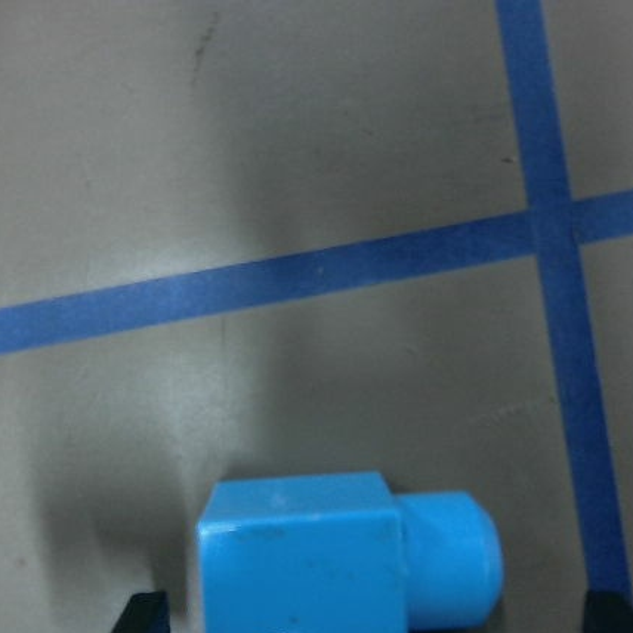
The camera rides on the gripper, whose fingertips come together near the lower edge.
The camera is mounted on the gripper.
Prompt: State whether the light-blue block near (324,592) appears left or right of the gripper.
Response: From what I can see, left.

